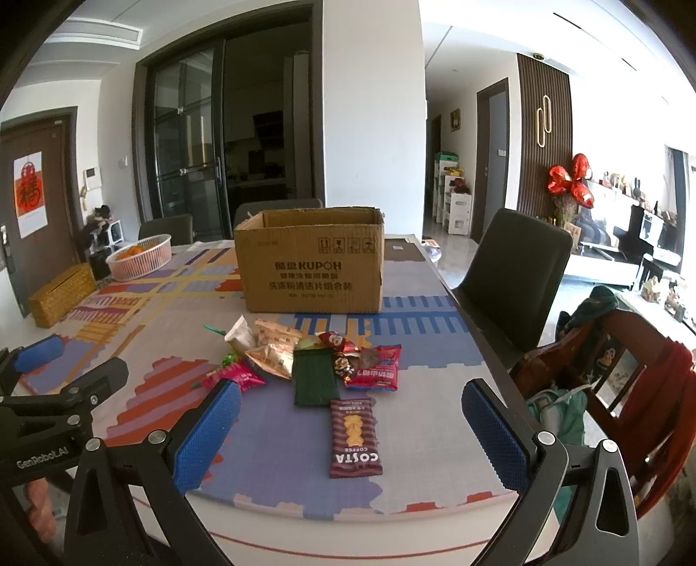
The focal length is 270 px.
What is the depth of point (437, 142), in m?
4.11
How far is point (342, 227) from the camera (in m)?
0.37
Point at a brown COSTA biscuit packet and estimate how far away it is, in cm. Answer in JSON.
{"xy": [353, 454], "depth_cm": 21.6}
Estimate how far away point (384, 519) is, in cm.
16.2
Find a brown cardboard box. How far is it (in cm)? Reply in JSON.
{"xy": [305, 260], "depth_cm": 39.6}
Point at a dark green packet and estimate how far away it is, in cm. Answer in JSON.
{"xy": [312, 366], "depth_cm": 32.1}
